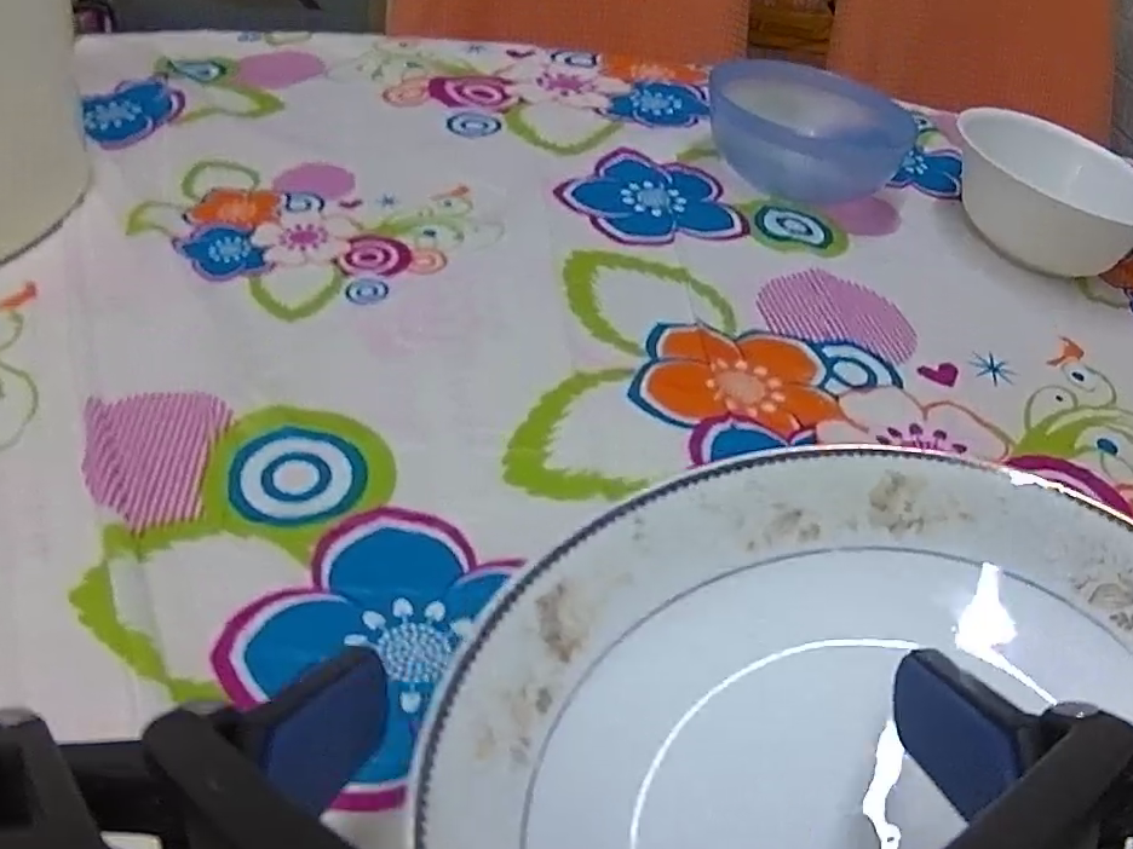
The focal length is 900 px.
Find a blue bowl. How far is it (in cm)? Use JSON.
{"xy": [815, 163], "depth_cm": 37.1}
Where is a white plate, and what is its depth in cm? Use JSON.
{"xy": [573, 732], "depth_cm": 15.7}
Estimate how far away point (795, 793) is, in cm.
15.9
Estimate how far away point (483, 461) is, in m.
0.254
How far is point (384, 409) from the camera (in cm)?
26.2
